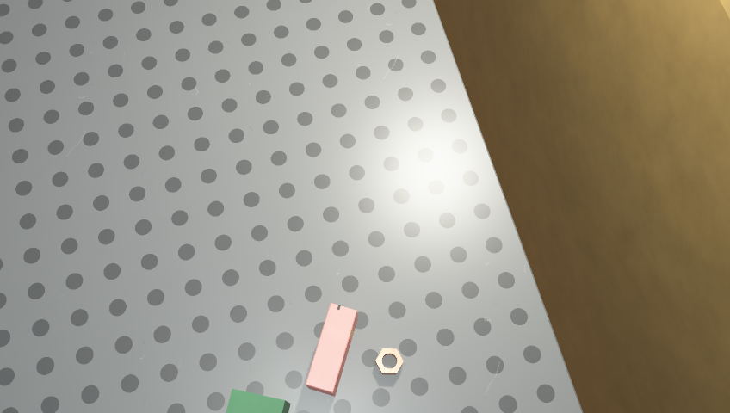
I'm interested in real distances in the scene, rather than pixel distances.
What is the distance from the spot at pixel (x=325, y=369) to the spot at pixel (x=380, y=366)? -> 6.9 cm
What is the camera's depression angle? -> 71°
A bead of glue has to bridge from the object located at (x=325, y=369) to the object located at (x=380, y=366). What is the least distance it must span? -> 3.1 cm
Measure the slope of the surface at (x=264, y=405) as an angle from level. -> 0°
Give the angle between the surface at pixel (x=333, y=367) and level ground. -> 0°
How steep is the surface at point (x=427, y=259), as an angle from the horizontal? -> 0°
